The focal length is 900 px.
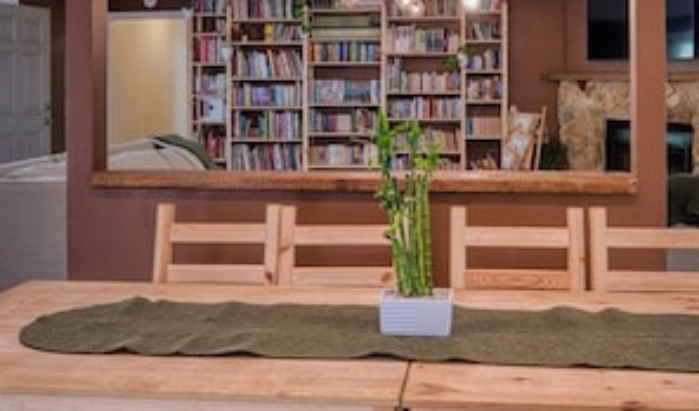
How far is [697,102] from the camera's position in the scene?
655 cm

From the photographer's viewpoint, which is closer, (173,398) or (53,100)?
(173,398)

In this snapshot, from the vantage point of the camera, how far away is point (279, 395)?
5.07ft

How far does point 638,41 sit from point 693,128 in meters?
3.92

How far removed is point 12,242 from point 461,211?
3004mm

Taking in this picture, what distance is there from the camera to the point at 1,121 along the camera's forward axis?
7701 mm

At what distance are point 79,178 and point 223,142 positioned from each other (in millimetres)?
5263

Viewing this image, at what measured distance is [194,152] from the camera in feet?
22.3

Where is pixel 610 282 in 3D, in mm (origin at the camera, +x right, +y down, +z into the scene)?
(678, 200, 2282)

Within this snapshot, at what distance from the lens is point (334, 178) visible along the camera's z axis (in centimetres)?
324

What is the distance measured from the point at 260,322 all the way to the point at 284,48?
6.78 metres

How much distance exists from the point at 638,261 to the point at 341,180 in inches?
42.9

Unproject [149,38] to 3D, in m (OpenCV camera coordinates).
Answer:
(-2.13, -1.81, 10.11)

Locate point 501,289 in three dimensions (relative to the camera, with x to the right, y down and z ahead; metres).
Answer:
(0.40, 0.22, 2.34)

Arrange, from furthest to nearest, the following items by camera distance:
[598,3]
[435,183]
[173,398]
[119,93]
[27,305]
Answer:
[119,93] → [598,3] → [435,183] → [27,305] → [173,398]

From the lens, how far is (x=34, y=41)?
8.06 meters

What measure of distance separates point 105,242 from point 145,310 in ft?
4.69

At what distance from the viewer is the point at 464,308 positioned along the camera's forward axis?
2086mm

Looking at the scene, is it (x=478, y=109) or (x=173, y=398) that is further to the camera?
(x=478, y=109)

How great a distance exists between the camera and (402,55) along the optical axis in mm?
8287

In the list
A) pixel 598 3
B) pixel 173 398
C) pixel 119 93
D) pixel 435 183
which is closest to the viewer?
pixel 173 398

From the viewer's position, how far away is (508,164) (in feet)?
24.5

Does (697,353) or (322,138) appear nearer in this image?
(697,353)
